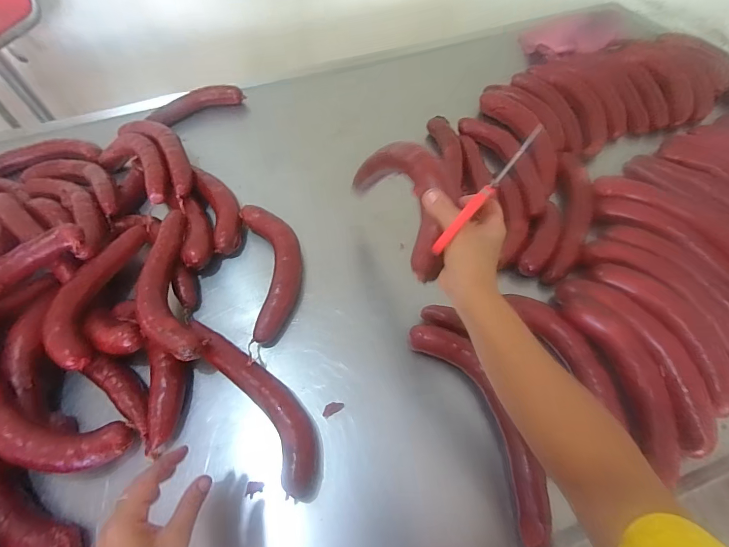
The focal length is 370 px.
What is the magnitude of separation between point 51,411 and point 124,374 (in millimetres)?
100

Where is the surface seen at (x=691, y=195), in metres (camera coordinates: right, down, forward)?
(0.590, -0.140, 0.676)

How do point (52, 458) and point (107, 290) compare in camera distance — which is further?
point (107, 290)

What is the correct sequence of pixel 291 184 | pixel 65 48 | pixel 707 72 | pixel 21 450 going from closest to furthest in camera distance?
1. pixel 21 450
2. pixel 291 184
3. pixel 707 72
4. pixel 65 48

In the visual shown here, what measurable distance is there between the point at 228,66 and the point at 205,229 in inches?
86.24

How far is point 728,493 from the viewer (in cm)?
127.3

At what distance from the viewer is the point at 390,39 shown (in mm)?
2156

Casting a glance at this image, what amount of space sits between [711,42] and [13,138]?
89.69 inches

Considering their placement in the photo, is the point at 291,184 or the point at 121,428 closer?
the point at 121,428

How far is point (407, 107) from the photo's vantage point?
1.267m

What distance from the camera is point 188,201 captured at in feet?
2.241

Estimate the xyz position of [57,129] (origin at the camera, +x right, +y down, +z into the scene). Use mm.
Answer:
(-1300, -608, 1584)

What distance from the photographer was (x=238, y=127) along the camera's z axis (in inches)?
35.77

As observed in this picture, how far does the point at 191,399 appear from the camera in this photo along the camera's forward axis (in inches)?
20.08

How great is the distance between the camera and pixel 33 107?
155.2cm

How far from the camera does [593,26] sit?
3.166ft

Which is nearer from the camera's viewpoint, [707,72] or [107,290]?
[107,290]

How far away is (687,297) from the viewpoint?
55.5 cm

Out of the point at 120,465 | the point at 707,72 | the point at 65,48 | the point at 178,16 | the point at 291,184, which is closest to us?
the point at 120,465

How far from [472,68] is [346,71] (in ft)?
1.294

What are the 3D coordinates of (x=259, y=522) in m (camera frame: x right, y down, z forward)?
(-0.124, 0.295, 0.430)

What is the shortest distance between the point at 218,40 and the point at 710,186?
251.7 cm

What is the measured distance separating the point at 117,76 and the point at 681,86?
258.9 centimetres
